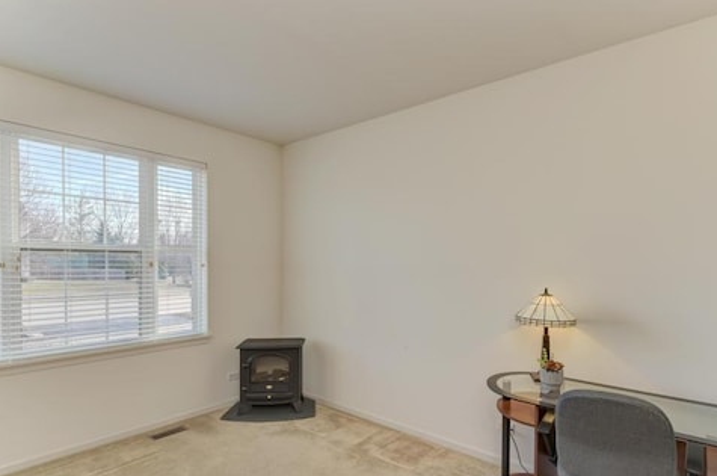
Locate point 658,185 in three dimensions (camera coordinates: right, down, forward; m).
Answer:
(1.75, -0.30, 2.24)

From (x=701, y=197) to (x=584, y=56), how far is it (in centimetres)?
113

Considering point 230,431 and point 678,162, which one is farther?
point 230,431

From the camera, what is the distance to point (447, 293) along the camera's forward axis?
10.4 feet

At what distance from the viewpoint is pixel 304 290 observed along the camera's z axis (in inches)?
174

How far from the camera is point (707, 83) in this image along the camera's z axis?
213cm

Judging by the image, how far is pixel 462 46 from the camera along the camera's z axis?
2.54 metres

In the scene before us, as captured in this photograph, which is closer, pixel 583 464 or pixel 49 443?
pixel 583 464

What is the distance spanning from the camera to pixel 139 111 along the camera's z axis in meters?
3.65

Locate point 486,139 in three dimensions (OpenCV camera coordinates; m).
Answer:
(0.98, -0.73, 3.03)

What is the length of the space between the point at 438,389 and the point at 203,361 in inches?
91.1

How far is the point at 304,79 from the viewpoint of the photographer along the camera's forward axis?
305 centimetres

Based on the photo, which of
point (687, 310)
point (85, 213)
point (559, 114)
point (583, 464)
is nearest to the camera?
point (583, 464)

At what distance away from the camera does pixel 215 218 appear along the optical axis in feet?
13.5

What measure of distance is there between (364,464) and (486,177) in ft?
7.62

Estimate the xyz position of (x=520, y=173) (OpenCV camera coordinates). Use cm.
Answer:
(116, -46, 283)

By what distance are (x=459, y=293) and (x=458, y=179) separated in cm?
91

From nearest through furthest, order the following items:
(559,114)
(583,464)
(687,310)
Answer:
1. (583,464)
2. (687,310)
3. (559,114)

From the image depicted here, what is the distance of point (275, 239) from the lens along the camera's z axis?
464 centimetres

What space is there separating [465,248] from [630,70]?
153 cm

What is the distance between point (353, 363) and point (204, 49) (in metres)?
2.83

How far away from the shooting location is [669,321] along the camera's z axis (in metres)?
2.15
